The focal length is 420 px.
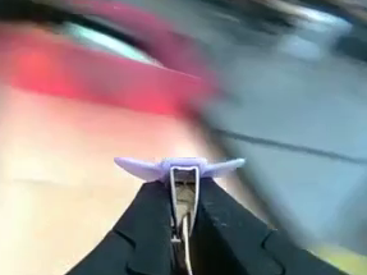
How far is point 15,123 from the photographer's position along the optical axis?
0.378m

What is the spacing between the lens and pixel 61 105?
0.441 metres

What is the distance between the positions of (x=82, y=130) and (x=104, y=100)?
6.3cm

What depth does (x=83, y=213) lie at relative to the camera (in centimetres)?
33.7

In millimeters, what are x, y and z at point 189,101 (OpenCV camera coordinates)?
(6, -46, 527)

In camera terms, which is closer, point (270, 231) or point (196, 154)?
point (270, 231)

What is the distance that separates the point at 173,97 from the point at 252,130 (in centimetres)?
228.4

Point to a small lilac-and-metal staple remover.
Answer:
(178,168)

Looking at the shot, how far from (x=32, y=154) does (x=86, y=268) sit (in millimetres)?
321

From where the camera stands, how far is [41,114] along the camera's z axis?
410mm

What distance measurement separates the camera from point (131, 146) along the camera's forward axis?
0.447 m

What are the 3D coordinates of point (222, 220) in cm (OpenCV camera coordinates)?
(0.7, 1.6, 8.0)

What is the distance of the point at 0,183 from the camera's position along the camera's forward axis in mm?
313

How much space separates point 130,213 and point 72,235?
0.249 meters

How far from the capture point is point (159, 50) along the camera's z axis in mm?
632

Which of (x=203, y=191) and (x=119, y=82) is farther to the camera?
(x=119, y=82)

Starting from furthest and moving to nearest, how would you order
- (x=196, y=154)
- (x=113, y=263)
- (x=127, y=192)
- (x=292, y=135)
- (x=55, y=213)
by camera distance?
(x=292, y=135) → (x=196, y=154) → (x=127, y=192) → (x=55, y=213) → (x=113, y=263)

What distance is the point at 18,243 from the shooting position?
0.281 metres
